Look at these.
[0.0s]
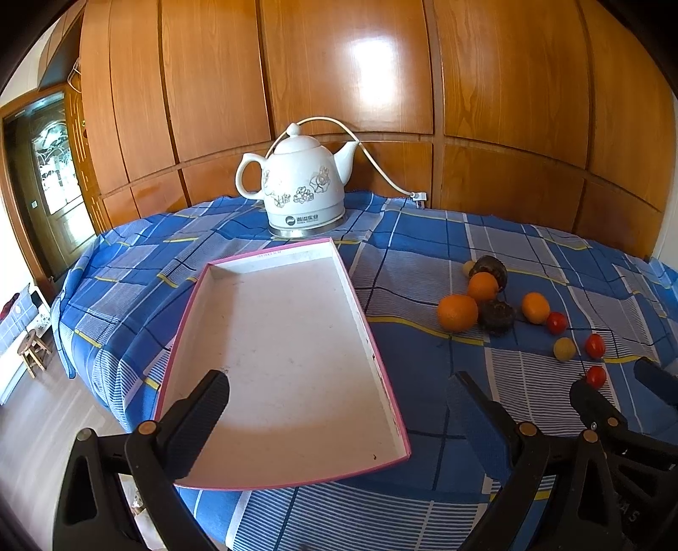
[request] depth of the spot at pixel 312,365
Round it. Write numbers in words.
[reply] Nine inches.
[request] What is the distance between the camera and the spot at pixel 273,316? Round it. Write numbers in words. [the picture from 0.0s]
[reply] Eleven inches.
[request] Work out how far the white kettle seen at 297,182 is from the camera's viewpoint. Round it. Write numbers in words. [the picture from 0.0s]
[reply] Fifteen inches.
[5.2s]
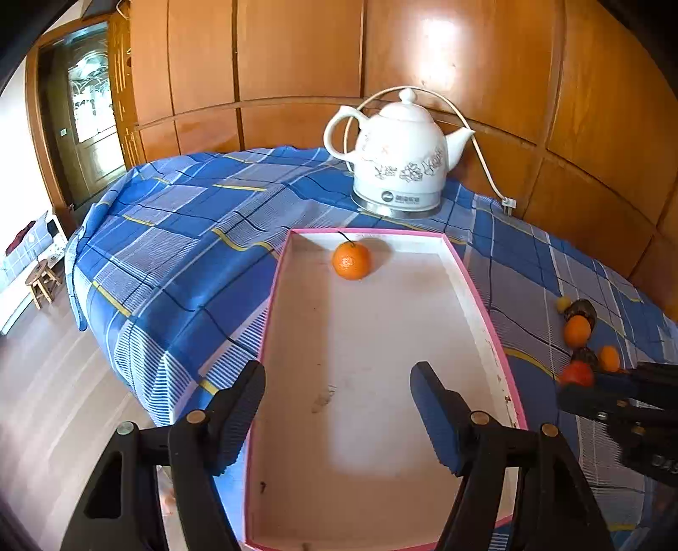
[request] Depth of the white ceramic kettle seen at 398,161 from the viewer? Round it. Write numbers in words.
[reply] Twelve inches.
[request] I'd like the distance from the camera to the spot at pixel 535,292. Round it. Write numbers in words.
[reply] Eleven inches.
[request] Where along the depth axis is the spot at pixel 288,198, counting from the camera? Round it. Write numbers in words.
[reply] Fifteen inches.
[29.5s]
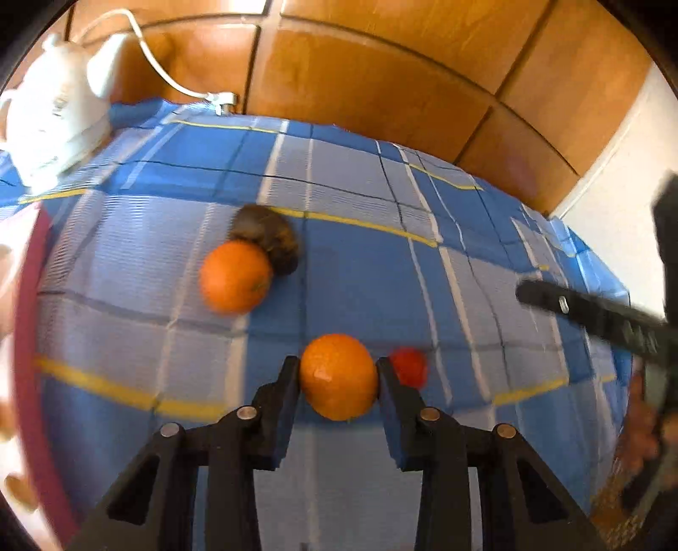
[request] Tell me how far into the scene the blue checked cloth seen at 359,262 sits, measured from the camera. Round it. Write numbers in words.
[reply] Eight inches.
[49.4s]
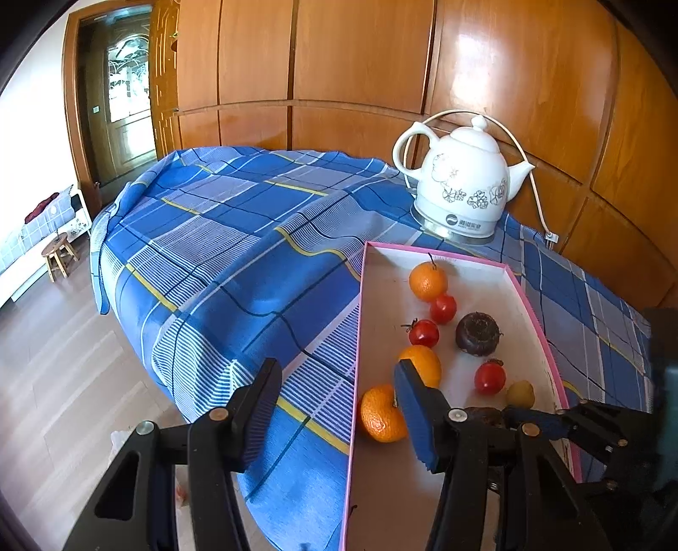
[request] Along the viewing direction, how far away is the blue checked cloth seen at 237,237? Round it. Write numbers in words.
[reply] Thirteen inches.
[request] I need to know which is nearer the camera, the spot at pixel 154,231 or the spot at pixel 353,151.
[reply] The spot at pixel 154,231.
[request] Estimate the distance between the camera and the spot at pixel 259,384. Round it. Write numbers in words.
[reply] Four inches.
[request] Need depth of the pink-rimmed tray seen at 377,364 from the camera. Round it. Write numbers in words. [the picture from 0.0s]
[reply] Seven inches.
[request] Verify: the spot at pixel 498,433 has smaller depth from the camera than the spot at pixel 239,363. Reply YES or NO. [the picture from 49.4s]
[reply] YES.
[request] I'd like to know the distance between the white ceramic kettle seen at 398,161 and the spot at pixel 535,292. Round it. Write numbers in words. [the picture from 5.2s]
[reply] Ten inches.
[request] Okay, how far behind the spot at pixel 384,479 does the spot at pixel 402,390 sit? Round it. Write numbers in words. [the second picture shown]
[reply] Two inches.
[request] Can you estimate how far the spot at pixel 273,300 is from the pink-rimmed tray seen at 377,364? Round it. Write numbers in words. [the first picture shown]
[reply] Six inches.
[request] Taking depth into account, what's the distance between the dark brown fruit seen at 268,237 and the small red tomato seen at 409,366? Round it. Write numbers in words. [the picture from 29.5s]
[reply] Four inches.
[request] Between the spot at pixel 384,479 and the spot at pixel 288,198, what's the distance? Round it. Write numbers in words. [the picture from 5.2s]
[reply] Fifteen inches.
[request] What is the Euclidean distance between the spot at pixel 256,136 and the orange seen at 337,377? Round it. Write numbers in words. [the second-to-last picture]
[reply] Eleven inches.
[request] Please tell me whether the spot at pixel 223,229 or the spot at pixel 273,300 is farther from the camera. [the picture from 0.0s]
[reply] The spot at pixel 223,229.
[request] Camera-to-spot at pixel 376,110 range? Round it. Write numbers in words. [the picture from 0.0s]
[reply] Seventeen inches.
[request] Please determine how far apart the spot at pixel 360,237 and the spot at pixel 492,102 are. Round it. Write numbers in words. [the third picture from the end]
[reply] Sixteen inches.
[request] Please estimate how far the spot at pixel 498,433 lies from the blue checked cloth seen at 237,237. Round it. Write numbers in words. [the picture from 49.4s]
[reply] Fourteen inches.
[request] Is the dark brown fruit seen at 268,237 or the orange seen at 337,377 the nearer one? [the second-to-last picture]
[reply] The orange.
